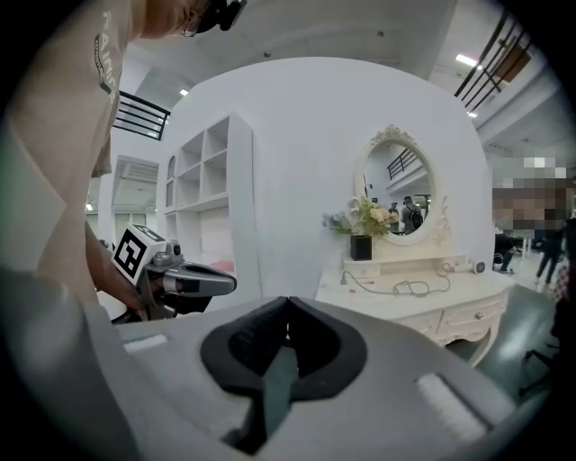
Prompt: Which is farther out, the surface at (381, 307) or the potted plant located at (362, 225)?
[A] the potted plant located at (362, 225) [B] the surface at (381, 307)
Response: [A]

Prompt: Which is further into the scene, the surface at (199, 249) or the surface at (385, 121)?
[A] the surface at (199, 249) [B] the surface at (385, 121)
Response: [A]

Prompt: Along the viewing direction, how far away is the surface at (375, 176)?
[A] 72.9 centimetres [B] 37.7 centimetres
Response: [A]

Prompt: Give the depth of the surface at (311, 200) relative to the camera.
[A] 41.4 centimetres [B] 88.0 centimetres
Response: [B]

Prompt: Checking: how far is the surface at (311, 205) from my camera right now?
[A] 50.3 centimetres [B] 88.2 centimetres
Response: [B]

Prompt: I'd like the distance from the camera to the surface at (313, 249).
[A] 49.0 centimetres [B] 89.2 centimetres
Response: [B]

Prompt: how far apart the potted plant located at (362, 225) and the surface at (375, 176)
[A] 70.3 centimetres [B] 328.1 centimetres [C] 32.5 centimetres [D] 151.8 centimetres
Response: [C]

